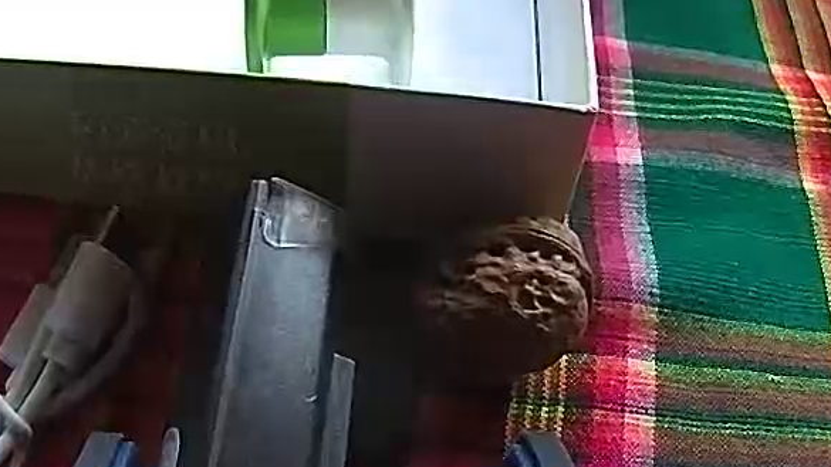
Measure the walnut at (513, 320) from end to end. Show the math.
Physical size ≈ 2.2 cm
Endpoints: (483, 230), (531, 372)
Size in the image = √((531 − 483)² + (372 − 230)²) = 150 px
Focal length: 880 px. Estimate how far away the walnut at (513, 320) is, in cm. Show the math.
Distance = focal length × physical size / size in the image = 880 × 2.2 / 150 = 12.9 cm
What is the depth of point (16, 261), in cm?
15.3
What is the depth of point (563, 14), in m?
0.16
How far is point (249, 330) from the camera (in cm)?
11.4
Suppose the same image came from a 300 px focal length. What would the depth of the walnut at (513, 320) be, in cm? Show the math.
Distance = focal length × physical size / size in the image = 300 × 2.2 / 150 = 4.4 cm
